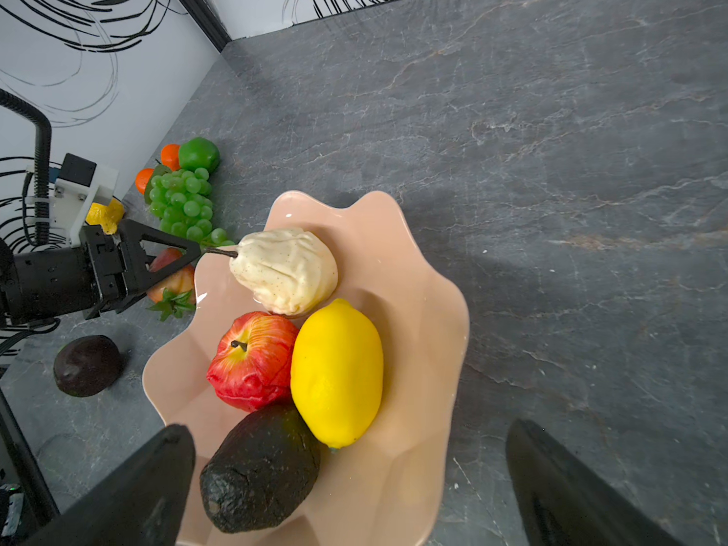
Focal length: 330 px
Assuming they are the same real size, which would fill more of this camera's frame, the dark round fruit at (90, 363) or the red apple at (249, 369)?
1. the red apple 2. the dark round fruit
1.
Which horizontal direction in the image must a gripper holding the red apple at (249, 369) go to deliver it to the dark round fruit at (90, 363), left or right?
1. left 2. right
1.
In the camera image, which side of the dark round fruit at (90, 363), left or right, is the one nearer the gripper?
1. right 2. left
1.
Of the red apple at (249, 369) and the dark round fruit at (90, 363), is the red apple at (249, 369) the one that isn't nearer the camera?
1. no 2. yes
1.
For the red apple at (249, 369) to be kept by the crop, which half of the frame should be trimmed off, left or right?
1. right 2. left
1.
